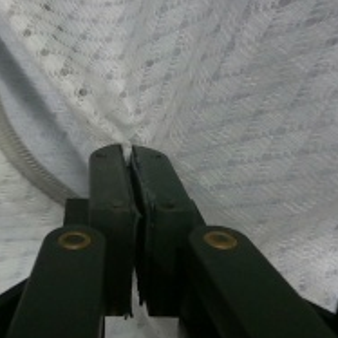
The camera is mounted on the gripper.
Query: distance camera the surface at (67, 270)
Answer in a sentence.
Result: I'd say 61 mm.
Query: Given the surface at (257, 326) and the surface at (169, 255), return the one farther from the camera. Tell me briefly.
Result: Probably the surface at (169, 255).
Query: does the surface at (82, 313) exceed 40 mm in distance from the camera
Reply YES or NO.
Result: YES
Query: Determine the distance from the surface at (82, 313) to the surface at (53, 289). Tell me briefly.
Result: Approximately 7 mm.
